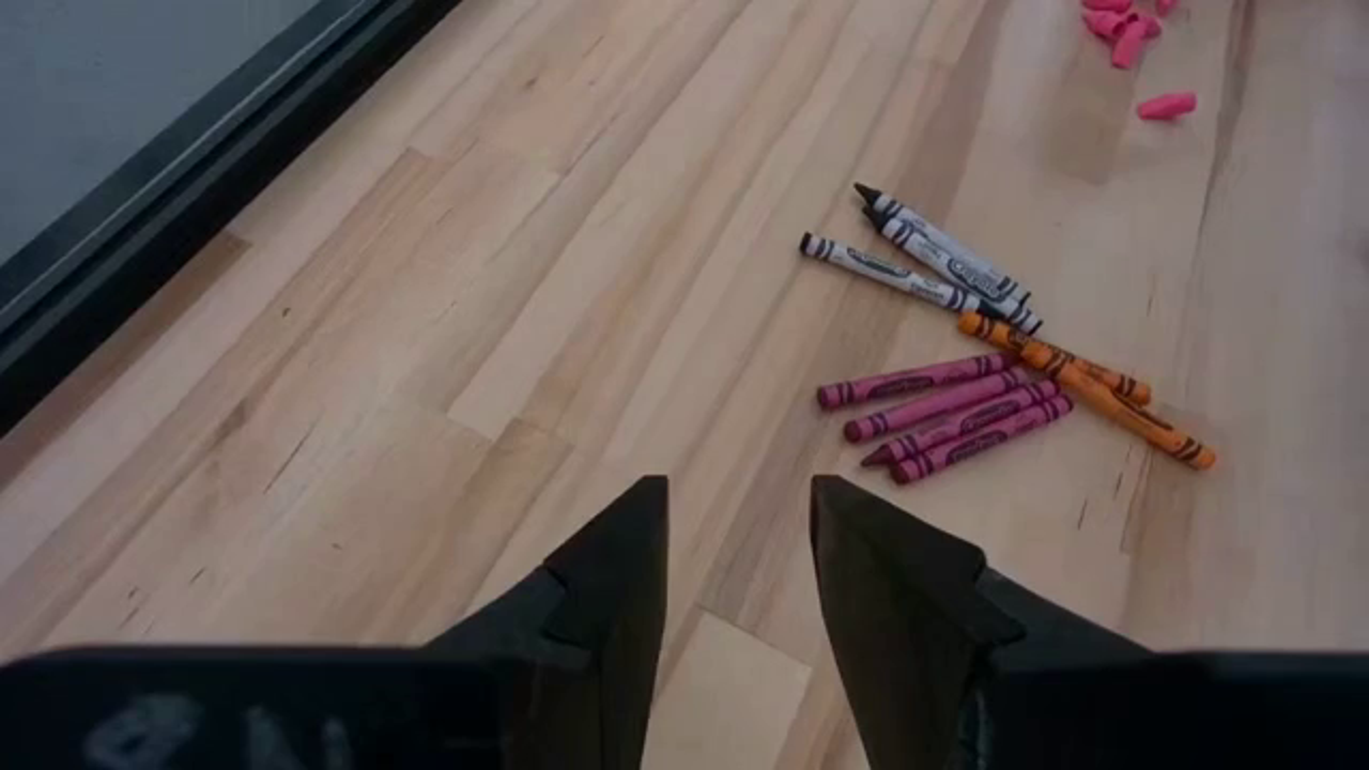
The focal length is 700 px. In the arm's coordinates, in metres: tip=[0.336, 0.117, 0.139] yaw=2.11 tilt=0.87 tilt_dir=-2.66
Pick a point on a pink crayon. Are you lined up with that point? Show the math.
Pink crayon: at (910, 381)
Where the gripper would land, going straight down: (694, 660)
Offset right in the image ≈ 0.086 m
Offset up in the image ≈ 0.105 m
Image right, in the arm's axes = (cos(yaw), sin(yaw)) = (cos(2.11), sin(2.11)) = (-0.513, 0.858)
Image up, in the arm's axes = (-sin(yaw), cos(yaw)) = (-0.858, -0.513)
Move = offset right × image right + offset up × image up = 0.086 × (-0.513, 0.858) + 0.105 × (-0.858, -0.513) = (-0.134, 0.020) m
Target = tip + move = (0.336, 0.117) + (-0.134, 0.020) = (0.202, 0.137) m
Length of the move = √((-0.134)² + 0.020²) = 0.135 m
Lined up (within 0.02 m)? 0.135 ≥ 0.02, so no
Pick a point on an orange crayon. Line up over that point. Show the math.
Orange crayon: at (1049, 360)
Where the gripper would land, going straight down: (694, 660)
Offset right in the image ≈ 0.144 m
Offset up in the image ≈ 0.114 m
Image right, in the arm's axes = (cos(yaw), sin(yaw)) = (cos(2.11), sin(2.11)) = (-0.513, 0.858)
Image up, in the arm's axes = (-sin(yaw), cos(yaw)) = (-0.858, -0.513)
Move = offset right × image right + offset up × image up = 0.144 × (-0.513, 0.858) + 0.114 × (-0.858, -0.513) = (-0.172, 0.065) m
Target = tip + move = (0.336, 0.117) + (-0.172, 0.065) = (0.164, 0.182) m
Length of the move = √((-0.172)² + 0.065²) = 0.184 m
Already lined up (within 0.02 m)? 0.184 ≥ 0.02, so no
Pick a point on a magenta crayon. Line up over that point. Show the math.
Magenta crayon: at (1000, 430)
Where the gripper would land, going straight down: (694, 660)
Offset right in the image ≈ 0.119 m
Offset up in the image ≈ 0.084 m
Image right, in the arm's axes = (cos(yaw), sin(yaw)) = (cos(2.11), sin(2.11)) = (-0.513, 0.858)
Image up, in the arm's axes = (-sin(yaw), cos(yaw)) = (-0.858, -0.513)
Move = offset right × image right + offset up × image up = 0.119 × (-0.513, 0.858) + 0.084 × (-0.858, -0.513) = (-0.133, 0.059) m
Target = tip + move = (0.336, 0.117) + (-0.133, 0.059) = (0.203, 0.176) m
Length of the move = √((-0.133)² + 0.059²) = 0.145 m
Already lined up (within 0.02 m)? 0.145 ≥ 0.02, so no
